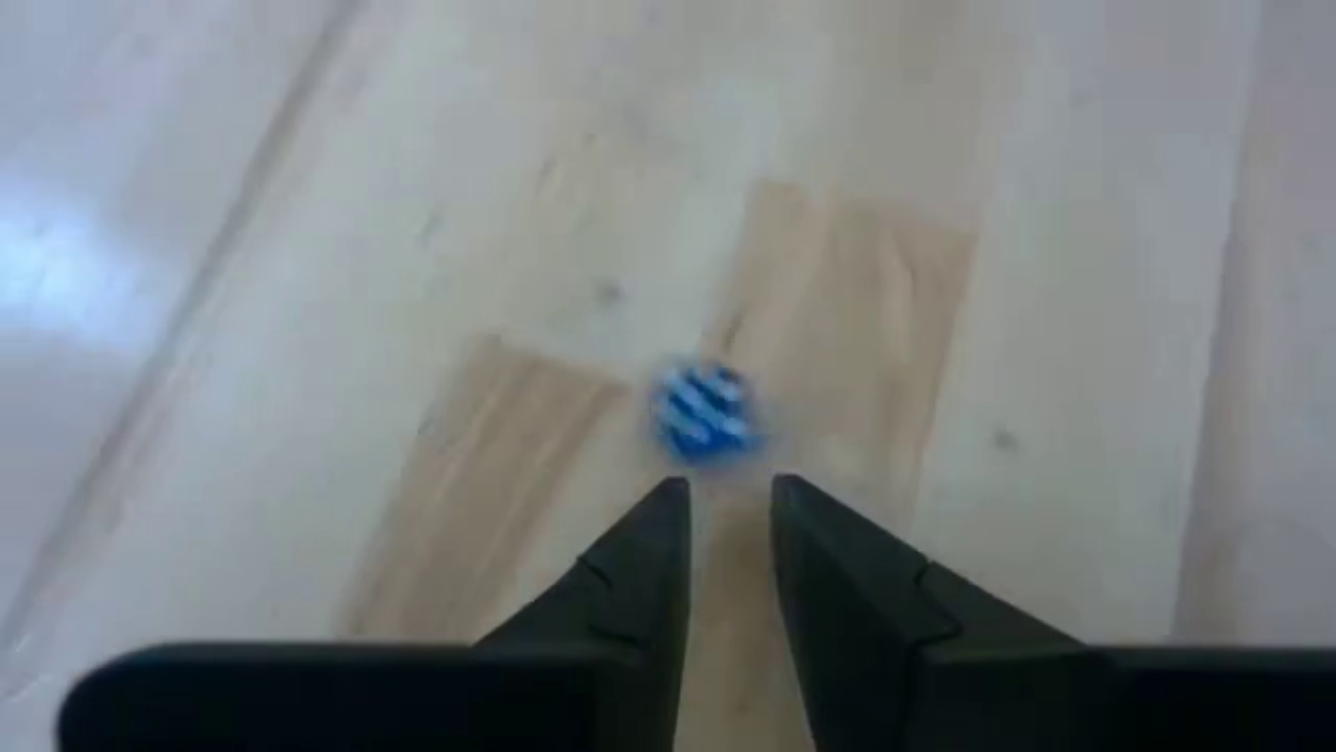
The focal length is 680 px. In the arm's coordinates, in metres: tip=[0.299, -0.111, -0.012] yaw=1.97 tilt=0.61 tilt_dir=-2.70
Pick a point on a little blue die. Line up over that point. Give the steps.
Little blue die: at (708, 406)
Where the gripper would land: (736, 500)
Gap right in the picture ≈ -0.005 m
Gap up in the picture ≈ 0.015 m
Picture right, in the arm's axes = (cos(yaw), sin(yaw)) = (cos(1.97), sin(1.97)) = (-0.389, 0.921)
Picture up, in the arm's axes = (-sin(yaw), cos(yaw)) = (-0.921, -0.389)
Move = gap right × picture right + gap up × picture up = -0.005 × (-0.389, 0.921) + 0.015 × (-0.921, -0.389) = (-0.012, -0.010) m
New position = tip + move = (0.299, -0.111) + (-0.012, -0.010) = (0.287, -0.121) m
Length of the move = √((-0.012)² + (-0.010)²) = 0.016 m
Lined up already (within 0.02 m)? 0.016 < 0.02, so yes
